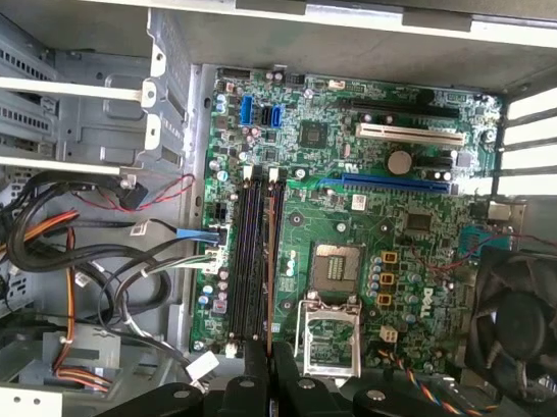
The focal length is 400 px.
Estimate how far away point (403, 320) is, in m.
0.350
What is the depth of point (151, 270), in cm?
28.9
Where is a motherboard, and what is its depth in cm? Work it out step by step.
Location: (343, 215)
Edges: (203, 212), (481, 239)
Span in pixels = √((481 − 203)² + (239 − 212)²) = 279 px
True span ≈ 23.6 cm
Distance from the camera = focal length × true span / span in pixels = 400 × 23.6 / 279 = 33.8 cm
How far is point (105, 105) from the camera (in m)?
0.347
